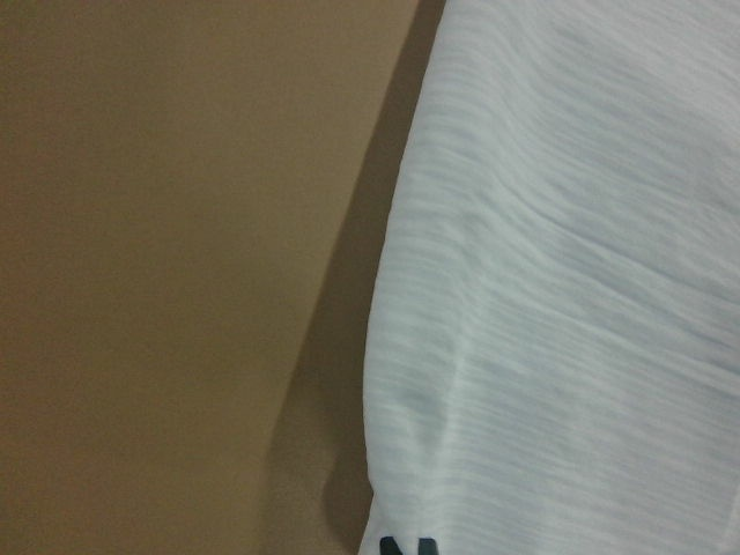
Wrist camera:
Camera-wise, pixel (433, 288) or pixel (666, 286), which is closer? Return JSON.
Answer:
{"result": "pixel (433, 288)"}
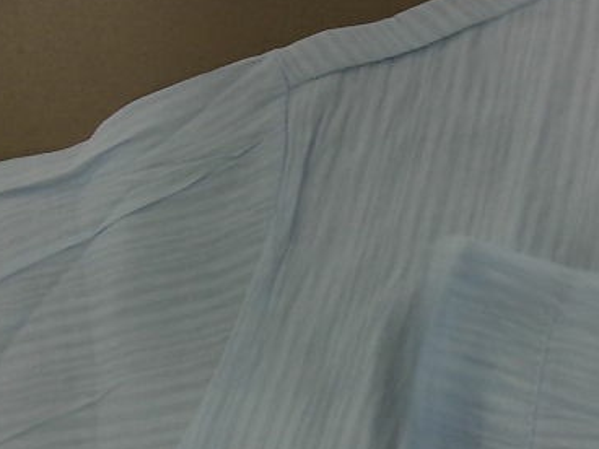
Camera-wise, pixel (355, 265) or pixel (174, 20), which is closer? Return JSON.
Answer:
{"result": "pixel (355, 265)"}
